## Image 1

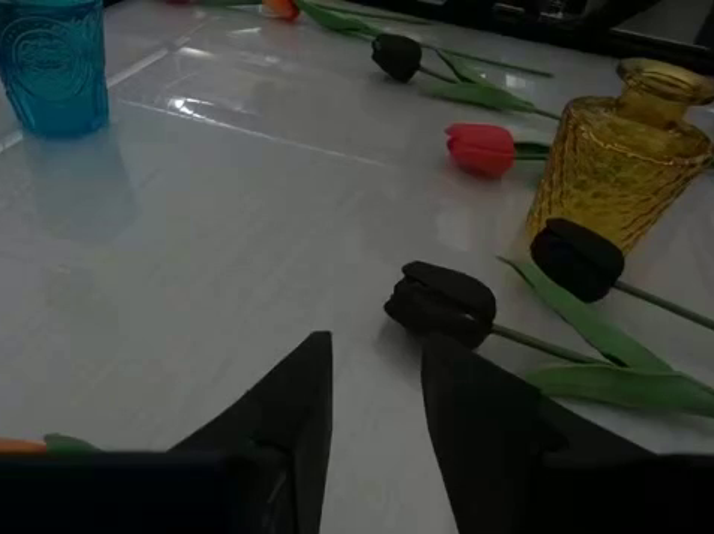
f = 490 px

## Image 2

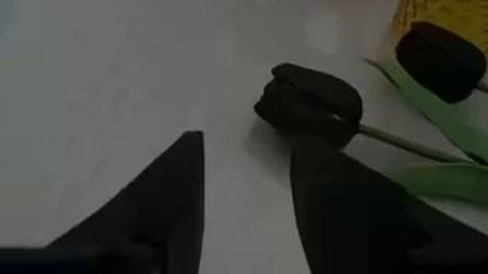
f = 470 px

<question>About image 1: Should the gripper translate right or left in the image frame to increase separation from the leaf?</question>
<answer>left</answer>
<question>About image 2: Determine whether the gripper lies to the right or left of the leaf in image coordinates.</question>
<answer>left</answer>
